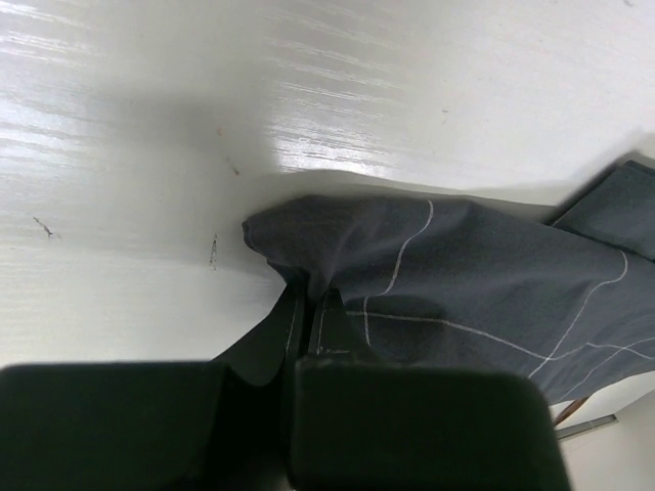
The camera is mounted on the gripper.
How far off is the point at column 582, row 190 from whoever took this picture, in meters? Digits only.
0.169
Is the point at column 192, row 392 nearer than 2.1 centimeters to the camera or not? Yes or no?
No
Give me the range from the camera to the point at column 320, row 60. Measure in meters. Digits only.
0.095
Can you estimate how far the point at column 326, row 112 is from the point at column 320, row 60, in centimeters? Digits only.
1.4
